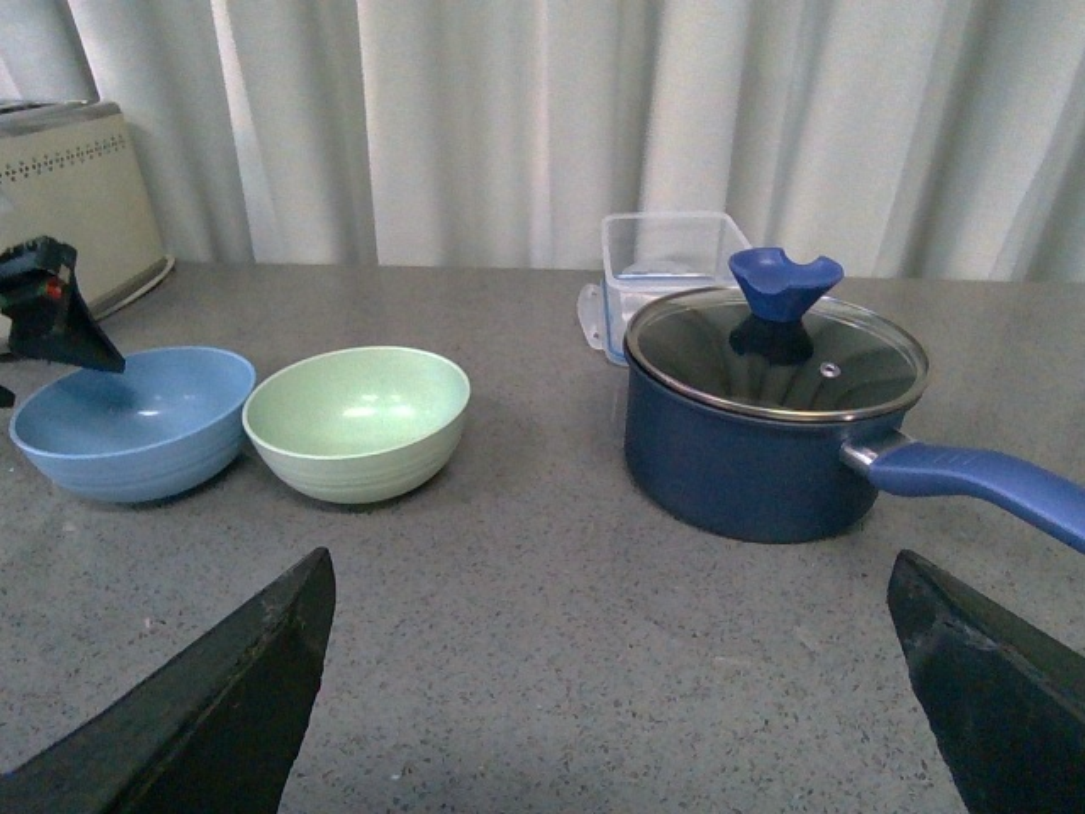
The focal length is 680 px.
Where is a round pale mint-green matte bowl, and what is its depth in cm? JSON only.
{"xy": [356, 424], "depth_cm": 46.3}
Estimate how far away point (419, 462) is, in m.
0.38
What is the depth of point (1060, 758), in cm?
7.1
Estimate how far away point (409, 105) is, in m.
0.69
